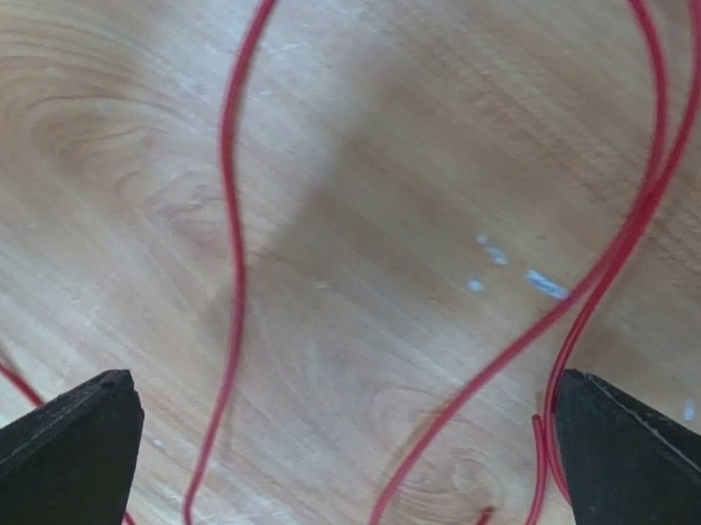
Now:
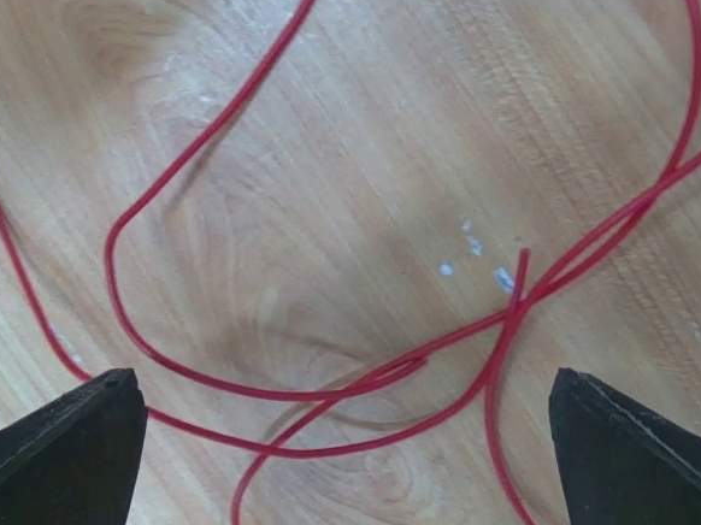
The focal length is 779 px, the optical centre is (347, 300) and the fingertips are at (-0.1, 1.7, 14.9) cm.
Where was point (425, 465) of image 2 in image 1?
[513, 473]
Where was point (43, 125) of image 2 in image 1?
[53, 244]
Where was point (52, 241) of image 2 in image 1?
[101, 347]
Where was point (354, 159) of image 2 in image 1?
[344, 200]
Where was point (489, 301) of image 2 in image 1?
[530, 307]
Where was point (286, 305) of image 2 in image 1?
[329, 356]
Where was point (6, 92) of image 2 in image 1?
[10, 223]
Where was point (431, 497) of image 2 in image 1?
[529, 501]
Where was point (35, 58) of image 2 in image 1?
[24, 186]
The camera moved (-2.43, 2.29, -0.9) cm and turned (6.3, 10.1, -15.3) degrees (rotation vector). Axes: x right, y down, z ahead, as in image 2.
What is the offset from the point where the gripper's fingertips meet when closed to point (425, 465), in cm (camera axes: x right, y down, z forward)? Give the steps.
In image 1: (513, 473)
Lens distortion: small
Without the rotation = (513, 473) rotated by (-6.3, -10.1, 15.3) degrees = (314, 582)
Shift in y = 582 − 465 = 117 px
Pixels from centre = 582 − 300 = 282 px
Depth = (focal length × move down − pixels from centre × move ahead) ÷ shift = (779 × 2.29 − 282 × (-0.9)) ÷ 117 = (1783.91 − (-253.8)) ÷ 117 = 2037.71 ÷ 117 = 17.4 cm
Right of the camera = (x − centre x) × depth ÷ focal length = (425 − 347) × 17.4 ÷ 779 = 1.7 cm
Down from the camera = (y − centre y) × depth ÷ focal length = (465 − 300) × 17.4 ÷ 779 = 3.7 cm
From the fingertips = (right, down, depth) − fingertips = (1.7, 3.7, 17.4) − (-0.1, 1.7, 14.9) = (1.8, 2.0, 2.5) cm
Is that point where the fingertips would close? no
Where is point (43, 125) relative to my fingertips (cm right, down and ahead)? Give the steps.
In image 1: (53, 244)
Lens distortion: small
Without the rotation = (53, 244) rotated by (-6.3, -10.1, 15.3) degrees = (-96, 227)
Shift in x = -96 − 43 = -139 px
Pixels from centre = -96 − 347 = -443 px
Depth = (focal length × move right − pixels from centre × move ahead) ÷ shift = (779 × (-2.43) − (-443) × (-0.9)) ÷ (-139) = (-1892.97 − 398.7) ÷ (-139) = -2291.67 ÷ (-139) = 16.5 cm
Right of the camera = (x − centre x) × depth ÷ focal length = (43 − 347) × 16.5 ÷ 779 = -6.4 cm
Down from the camera = (y − centre y) × depth ÷ focal length = (125 − 300) × 16.5 ÷ 779 = -3.7 cm
From the fingertips = (right, down, depth) − fingertips = (-6.4, -3.7, 16.5) − (-0.1, 1.7, 14.9) = (-6.3, -5.4, 1.6) cm
Is that point where the fingertips would close? no
